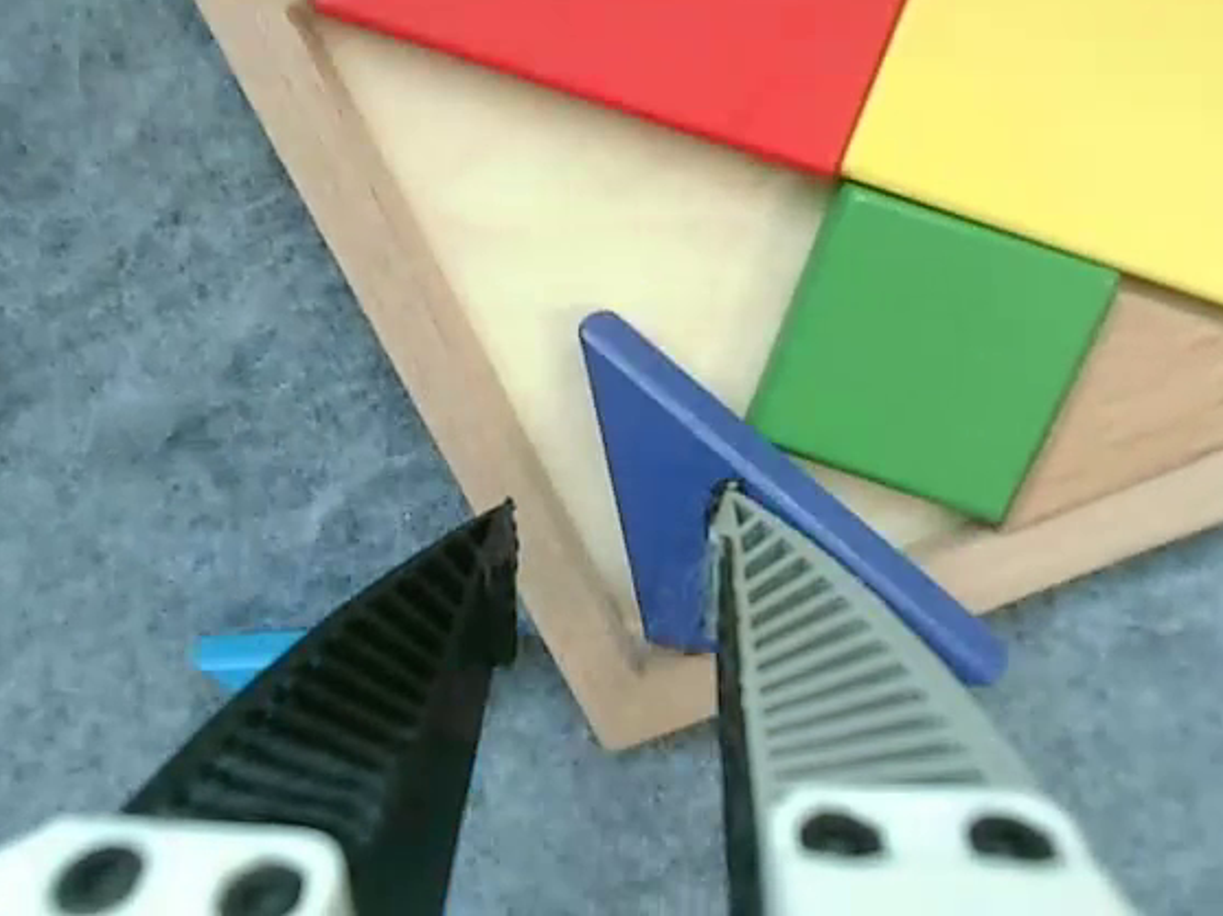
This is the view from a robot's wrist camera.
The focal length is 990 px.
Before the grasp: does the green square fit within a 20 millimetres grip aperture?
No
How far does the camera sit from the dark blue triangle @ <658, 445>? Reply in plain English.
The image puts the dark blue triangle @ <658, 445> at a depth of 130 millimetres.
Quick one: depth of the square wooden tray? Reply in plain English.
From where the picture was taken, the square wooden tray is about 127 millimetres away.
